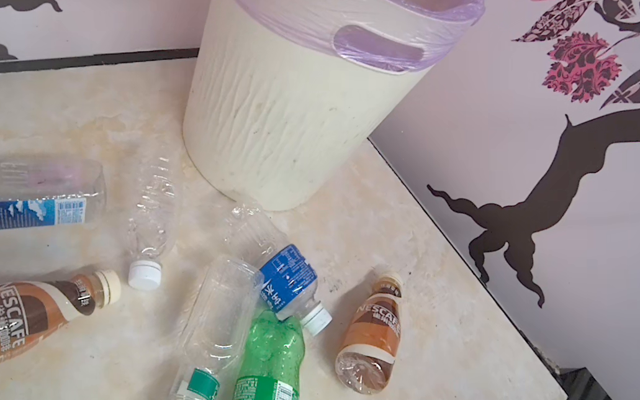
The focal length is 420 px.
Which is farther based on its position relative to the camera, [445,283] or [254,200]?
[445,283]

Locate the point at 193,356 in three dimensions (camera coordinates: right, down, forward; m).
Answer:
(-0.123, 0.142, 0.386)

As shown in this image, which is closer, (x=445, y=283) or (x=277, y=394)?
(x=277, y=394)

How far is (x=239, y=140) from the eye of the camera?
0.469 meters

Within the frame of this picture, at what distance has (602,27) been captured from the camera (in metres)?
0.608

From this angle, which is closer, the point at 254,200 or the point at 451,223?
the point at 254,200

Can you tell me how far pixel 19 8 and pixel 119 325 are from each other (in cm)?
39.1

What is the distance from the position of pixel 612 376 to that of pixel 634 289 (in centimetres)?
14.0

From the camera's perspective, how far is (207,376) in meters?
0.351

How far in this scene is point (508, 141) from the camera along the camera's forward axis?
714 millimetres

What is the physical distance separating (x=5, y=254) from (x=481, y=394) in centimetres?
58.7

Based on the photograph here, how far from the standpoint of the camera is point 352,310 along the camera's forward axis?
0.549 meters

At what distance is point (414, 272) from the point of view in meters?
0.648

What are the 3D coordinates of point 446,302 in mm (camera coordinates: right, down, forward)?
(179, 142, 649)

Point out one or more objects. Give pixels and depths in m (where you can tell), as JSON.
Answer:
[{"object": "green band", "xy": [203, 384]}, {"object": "green bottle", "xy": [265, 387], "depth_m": 0.367}, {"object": "bin", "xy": [274, 109], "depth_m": 0.427}, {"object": "blue-labelled bottle", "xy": [290, 285], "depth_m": 0.449}, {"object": "blue-capped bottle", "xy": [14, 201], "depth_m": 0.337}, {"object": "long brown-labelled bottle", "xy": [0, 331], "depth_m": 0.278}]

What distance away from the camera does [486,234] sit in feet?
2.537

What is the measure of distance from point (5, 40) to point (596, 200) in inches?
32.63

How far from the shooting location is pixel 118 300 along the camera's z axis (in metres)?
0.392
